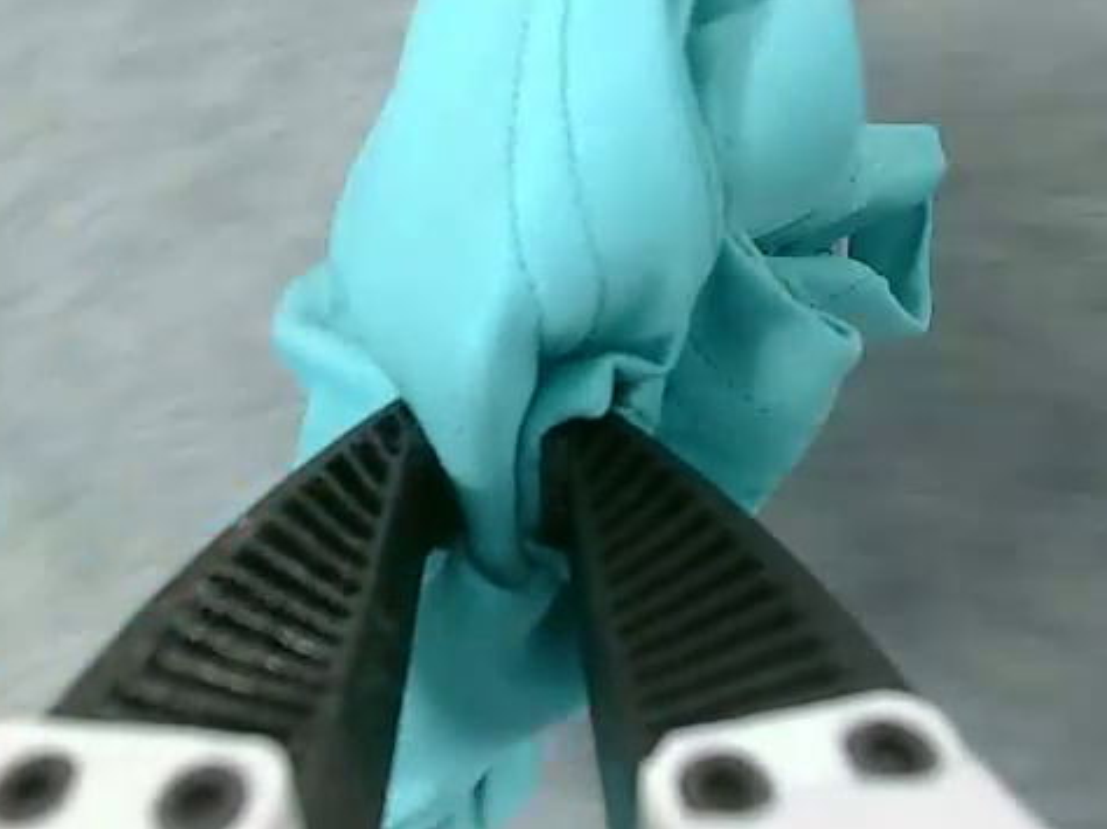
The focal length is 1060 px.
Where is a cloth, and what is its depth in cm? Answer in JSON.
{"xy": [627, 199], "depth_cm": 11.3}
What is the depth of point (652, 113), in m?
0.112
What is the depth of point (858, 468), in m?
0.232
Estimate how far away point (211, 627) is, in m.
0.090
